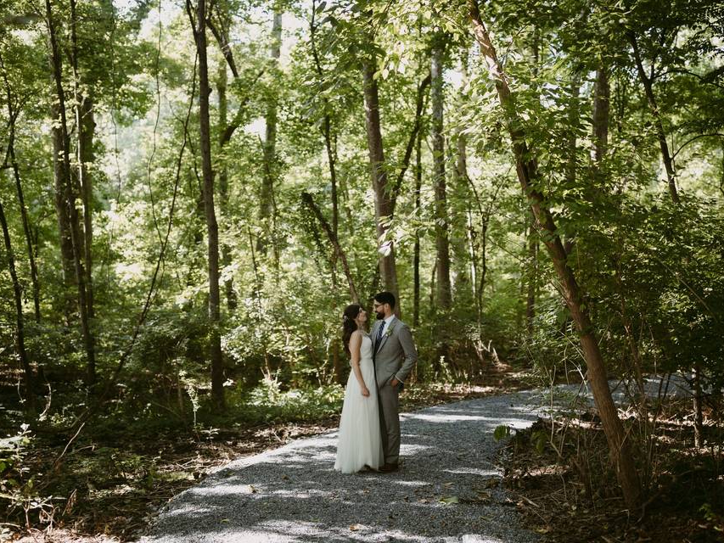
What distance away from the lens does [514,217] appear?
479 centimetres

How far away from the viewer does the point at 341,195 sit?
2398 centimetres

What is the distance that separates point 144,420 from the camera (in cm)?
937

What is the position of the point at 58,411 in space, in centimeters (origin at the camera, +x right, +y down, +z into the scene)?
(-531, 244, 1035)

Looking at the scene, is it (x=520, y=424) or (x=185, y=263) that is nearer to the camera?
(x=520, y=424)

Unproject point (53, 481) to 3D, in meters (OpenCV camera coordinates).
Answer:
(-2.96, 2.01, 5.67)

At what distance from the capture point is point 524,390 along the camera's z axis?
13.1 m

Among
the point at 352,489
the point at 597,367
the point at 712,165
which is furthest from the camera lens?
the point at 712,165

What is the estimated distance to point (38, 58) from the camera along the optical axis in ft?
44.2

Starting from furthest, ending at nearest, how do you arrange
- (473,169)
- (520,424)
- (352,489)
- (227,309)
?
(473,169) > (227,309) > (520,424) > (352,489)

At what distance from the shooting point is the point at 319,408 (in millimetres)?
10687

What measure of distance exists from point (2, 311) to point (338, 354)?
22.3ft

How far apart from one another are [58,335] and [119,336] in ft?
4.07

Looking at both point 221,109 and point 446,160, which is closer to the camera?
point 446,160

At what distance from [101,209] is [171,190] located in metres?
2.83

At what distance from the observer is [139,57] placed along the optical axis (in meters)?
16.5

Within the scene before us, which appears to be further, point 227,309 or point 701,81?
point 227,309

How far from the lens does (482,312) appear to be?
15967 millimetres

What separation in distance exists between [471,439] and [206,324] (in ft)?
15.9

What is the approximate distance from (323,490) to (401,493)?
78 centimetres

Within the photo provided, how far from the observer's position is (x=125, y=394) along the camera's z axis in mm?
10628

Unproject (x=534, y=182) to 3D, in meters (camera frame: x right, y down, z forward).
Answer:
(1.26, -0.65, 4.23)

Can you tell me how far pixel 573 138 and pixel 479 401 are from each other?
792cm
